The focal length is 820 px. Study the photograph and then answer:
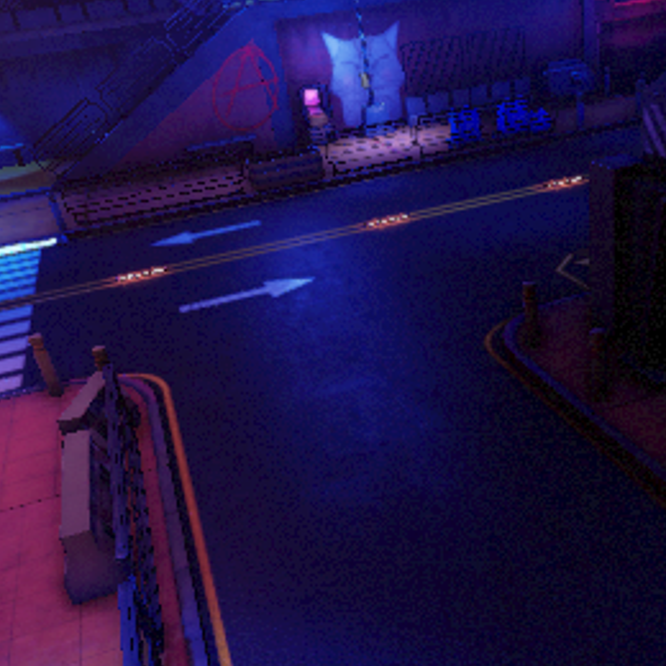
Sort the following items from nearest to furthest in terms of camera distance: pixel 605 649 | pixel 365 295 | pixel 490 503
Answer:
pixel 605 649, pixel 490 503, pixel 365 295

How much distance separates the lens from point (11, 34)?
1371 inches

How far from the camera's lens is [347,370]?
14028 mm

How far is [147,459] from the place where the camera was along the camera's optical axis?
12.0 metres

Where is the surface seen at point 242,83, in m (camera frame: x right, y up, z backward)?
(-2.89, 8.43, -30.95)

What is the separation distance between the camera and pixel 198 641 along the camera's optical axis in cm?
823

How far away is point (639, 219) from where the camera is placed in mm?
11730

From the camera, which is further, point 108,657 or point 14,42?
point 14,42

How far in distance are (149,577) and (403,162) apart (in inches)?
788

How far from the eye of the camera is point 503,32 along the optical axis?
3273cm

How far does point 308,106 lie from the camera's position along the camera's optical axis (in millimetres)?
31724

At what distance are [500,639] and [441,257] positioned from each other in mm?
11943

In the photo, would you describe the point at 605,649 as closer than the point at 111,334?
Yes

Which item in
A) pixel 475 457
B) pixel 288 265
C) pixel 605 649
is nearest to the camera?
pixel 605 649

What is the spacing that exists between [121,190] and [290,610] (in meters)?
22.8

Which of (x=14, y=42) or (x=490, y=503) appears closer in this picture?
(x=490, y=503)

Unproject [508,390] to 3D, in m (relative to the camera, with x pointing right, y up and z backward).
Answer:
(2.73, -0.91, -12.35)

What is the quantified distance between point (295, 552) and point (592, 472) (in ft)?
12.6

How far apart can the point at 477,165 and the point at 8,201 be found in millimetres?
15809

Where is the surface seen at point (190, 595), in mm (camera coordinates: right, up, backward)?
(-1521, -2899, -8940)

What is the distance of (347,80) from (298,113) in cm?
217

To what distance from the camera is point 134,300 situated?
19.2 metres

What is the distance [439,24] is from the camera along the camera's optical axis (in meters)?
32.1
